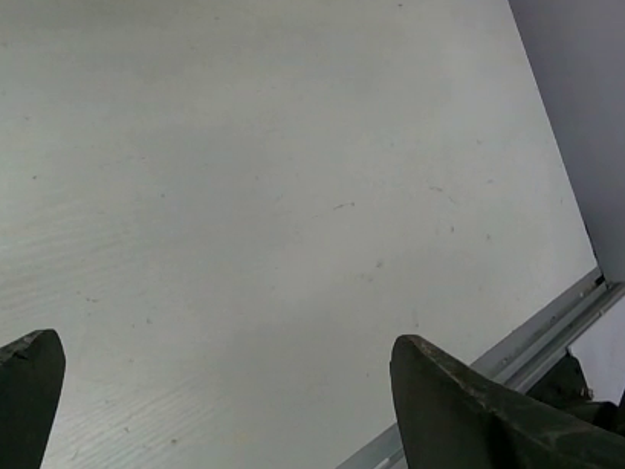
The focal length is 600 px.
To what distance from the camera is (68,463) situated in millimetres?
267

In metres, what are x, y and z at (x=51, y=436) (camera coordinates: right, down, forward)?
(-0.123, 0.095, 0.265)

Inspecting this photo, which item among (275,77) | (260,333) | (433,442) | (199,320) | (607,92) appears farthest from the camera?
(607,92)

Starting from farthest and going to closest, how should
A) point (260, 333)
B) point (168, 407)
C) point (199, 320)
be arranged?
point (260, 333)
point (199, 320)
point (168, 407)

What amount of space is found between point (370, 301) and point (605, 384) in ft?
1.119

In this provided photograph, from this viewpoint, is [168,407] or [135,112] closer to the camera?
[168,407]

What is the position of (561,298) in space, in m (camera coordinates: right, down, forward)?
(0.244, 0.065, 0.617)

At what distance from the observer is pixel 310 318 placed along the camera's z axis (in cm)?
38.9

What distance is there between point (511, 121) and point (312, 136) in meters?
0.273

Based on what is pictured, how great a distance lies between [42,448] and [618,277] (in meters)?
0.734

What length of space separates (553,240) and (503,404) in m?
0.565

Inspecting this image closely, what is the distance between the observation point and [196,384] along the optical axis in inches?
12.73

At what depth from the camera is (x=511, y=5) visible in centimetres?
70.8

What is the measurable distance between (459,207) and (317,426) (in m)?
0.242

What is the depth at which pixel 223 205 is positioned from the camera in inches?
14.31

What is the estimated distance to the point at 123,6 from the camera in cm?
34.8

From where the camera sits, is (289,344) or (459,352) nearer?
(289,344)

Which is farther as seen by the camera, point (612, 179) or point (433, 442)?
point (612, 179)

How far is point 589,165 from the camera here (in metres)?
0.712

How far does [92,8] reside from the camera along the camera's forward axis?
33.3 centimetres

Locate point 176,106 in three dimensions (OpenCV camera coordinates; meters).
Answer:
(-0.081, -0.076, 0.356)

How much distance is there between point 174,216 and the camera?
0.339m

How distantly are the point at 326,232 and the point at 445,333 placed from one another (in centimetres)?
13.8
